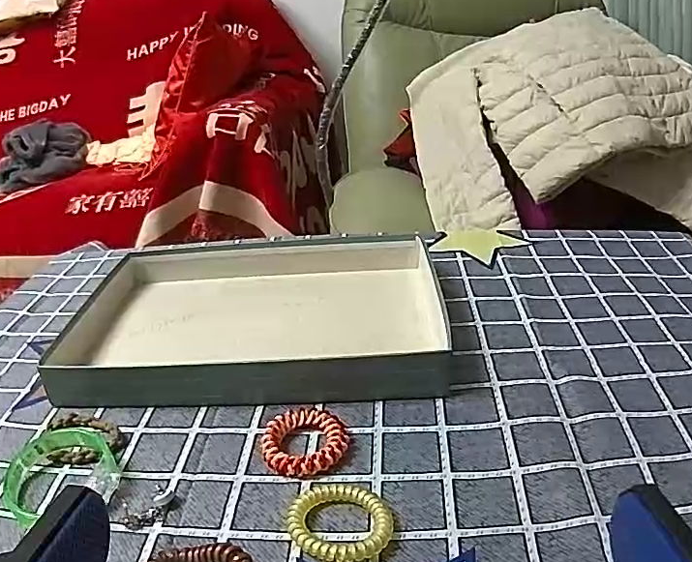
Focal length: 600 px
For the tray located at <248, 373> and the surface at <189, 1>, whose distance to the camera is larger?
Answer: the surface at <189, 1>
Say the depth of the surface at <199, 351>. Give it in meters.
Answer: 0.448 meters
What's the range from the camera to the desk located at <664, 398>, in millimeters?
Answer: 356 millimeters
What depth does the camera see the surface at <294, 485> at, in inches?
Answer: 12.5 inches
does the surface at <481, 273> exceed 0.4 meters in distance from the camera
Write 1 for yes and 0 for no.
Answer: 1
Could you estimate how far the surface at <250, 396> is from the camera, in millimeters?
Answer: 382 millimeters
